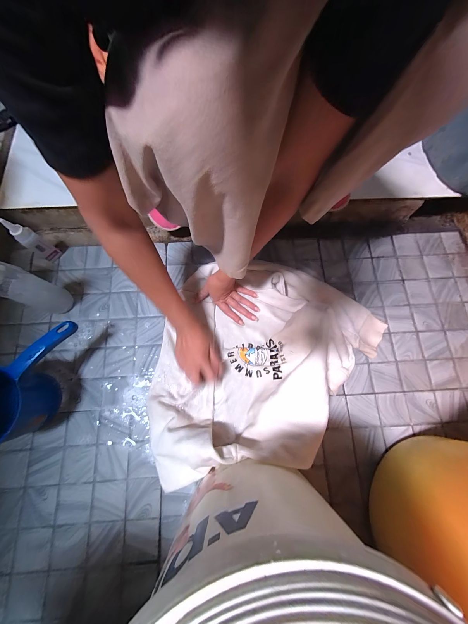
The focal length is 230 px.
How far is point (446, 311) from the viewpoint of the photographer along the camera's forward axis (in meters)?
0.558

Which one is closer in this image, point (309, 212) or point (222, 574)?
point (222, 574)

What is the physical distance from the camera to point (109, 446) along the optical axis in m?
0.467

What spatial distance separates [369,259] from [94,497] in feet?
2.692

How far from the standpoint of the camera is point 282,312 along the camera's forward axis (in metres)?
0.530

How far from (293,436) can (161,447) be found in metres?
0.251

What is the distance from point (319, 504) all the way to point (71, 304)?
613 millimetres

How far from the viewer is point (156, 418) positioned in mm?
459

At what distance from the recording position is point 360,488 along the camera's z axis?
44.2cm

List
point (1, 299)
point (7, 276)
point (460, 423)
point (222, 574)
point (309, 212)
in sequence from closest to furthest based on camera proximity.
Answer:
point (222, 574)
point (309, 212)
point (7, 276)
point (460, 423)
point (1, 299)

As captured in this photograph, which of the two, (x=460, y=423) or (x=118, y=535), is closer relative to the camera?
(x=118, y=535)

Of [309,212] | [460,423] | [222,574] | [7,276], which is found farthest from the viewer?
[460,423]

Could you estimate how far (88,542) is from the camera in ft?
1.391

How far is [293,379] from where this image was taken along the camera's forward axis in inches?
16.82

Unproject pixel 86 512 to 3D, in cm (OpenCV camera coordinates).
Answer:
(-28.6, 38.9, 43.8)

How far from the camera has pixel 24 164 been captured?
1.767 ft

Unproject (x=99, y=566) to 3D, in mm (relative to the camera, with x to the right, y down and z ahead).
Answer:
(-245, 463, 410)

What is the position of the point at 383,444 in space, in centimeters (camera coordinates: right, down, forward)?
(31.1, 27.7, 47.0)

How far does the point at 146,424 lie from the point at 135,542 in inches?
8.00

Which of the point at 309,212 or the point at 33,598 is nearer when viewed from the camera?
the point at 309,212

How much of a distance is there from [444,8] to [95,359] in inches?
25.69

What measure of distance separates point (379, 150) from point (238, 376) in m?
0.433

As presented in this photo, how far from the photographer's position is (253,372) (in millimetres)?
501
